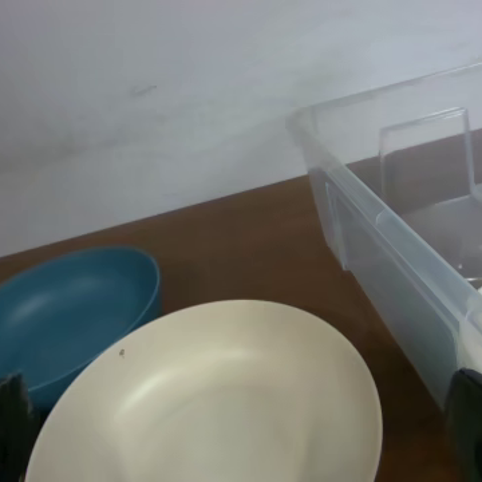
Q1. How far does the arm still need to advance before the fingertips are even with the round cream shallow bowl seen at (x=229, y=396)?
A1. 0.163 m

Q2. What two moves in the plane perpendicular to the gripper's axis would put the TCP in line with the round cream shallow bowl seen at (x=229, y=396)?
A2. 0.010 m to the left; 0.167 m down

